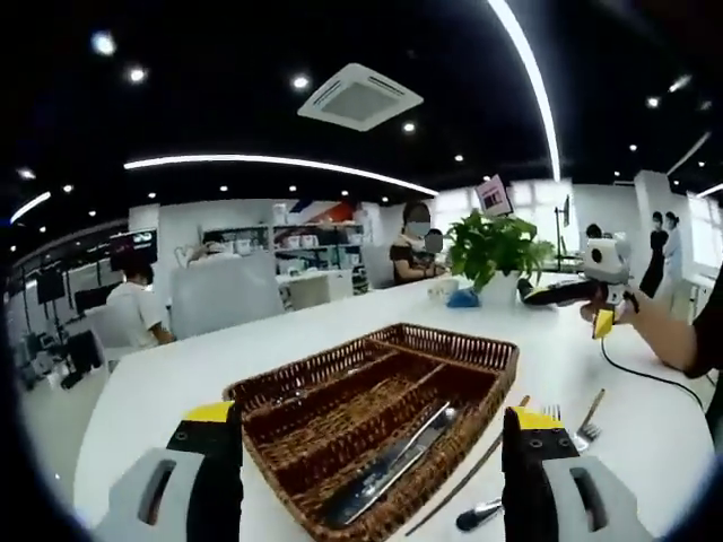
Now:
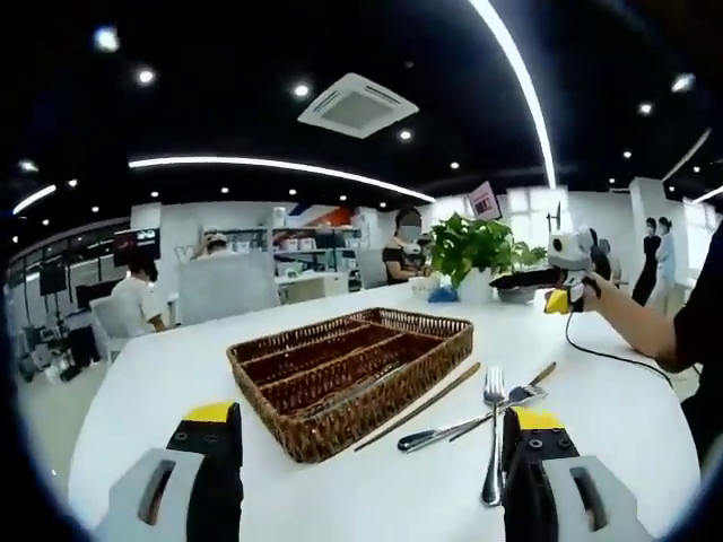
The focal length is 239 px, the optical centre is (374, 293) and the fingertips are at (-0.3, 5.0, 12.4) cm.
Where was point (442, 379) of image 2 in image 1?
[492, 421]
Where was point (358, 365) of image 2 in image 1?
[394, 413]
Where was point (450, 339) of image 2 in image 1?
[501, 374]
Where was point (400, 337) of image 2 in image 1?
[440, 370]
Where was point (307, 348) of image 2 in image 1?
[324, 390]
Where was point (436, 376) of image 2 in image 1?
[487, 420]
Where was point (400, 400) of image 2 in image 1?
[454, 462]
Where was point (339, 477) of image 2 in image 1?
out of view
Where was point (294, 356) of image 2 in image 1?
[308, 402]
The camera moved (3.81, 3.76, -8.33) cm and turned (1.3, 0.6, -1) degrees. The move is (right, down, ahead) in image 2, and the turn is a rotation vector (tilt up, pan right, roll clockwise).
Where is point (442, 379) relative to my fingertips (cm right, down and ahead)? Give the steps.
Same point in image 1: (492, 421)
Lens distortion: too large to triangulate
Depth by eye ≈ 30.7 cm
Right of the camera ≈ 9.4 cm
Down from the camera ≈ 12.1 cm
Offset = (right, down, depth) - fingertips = (9.4, 12.1, 30.7) - (-0.3, 5.0, 12.4) = (9.7, 7.1, 18.3) cm
If I closed now, would that point be between the fingertips? no
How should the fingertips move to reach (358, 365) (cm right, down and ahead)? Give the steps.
Same point in image 1: (394, 413)
Lens distortion: too large to triangulate
Depth by eye ≈ 31.1 cm
Right of the camera ≈ -2.1 cm
Down from the camera ≈ 9.7 cm
Offset = (right, down, depth) - fingertips = (-2.1, 9.7, 31.1) - (-0.3, 5.0, 12.4) = (-1.8, 4.7, 18.7) cm
If I closed now, would that point be between the fingertips? no
